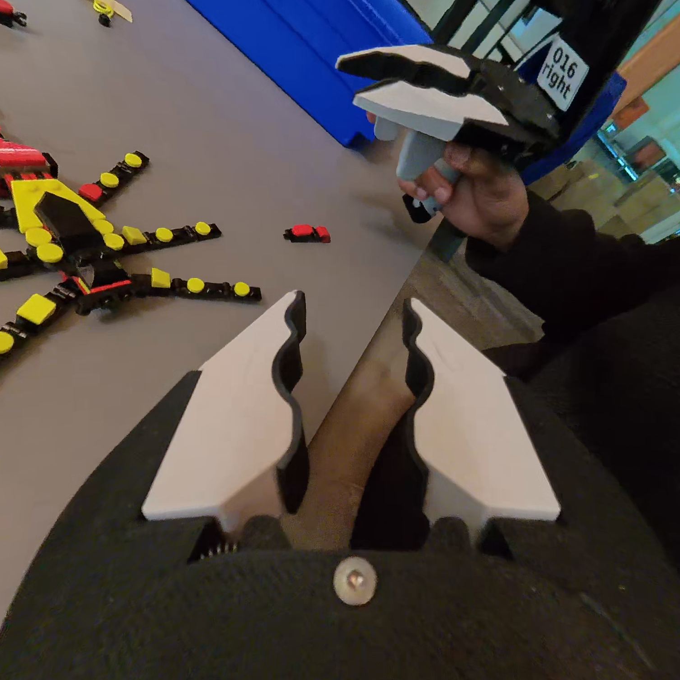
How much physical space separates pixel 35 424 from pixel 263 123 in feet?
0.96

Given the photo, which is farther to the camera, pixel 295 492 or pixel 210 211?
pixel 210 211

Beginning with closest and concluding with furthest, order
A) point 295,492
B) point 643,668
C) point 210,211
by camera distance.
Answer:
1. point 643,668
2. point 295,492
3. point 210,211

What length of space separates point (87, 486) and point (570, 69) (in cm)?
33.2

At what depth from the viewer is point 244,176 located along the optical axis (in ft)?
0.90

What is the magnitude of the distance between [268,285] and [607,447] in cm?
21.5

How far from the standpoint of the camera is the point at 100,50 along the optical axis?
9.91 inches

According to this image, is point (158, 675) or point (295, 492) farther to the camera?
point (295, 492)

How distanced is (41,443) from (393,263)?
0.28 m

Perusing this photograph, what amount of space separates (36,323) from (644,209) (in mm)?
4924

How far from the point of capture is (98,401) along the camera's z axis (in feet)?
0.51

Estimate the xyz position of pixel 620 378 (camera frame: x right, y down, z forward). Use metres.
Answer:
(0.151, 0.020, 0.185)

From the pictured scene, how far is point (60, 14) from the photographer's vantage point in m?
0.25

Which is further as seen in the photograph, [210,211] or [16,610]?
[210,211]

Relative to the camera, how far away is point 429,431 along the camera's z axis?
77mm

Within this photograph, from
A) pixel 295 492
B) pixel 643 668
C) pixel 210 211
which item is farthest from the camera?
pixel 210 211

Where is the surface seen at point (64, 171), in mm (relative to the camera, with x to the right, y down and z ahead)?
(-140, -87, 195)

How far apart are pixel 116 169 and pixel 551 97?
293 millimetres

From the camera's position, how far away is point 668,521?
0.502 ft

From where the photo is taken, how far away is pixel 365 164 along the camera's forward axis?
40.4cm

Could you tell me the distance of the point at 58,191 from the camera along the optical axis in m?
0.17

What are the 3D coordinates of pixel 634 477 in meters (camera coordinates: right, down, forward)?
(0.146, 0.068, 0.173)

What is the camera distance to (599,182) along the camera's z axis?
3.57m
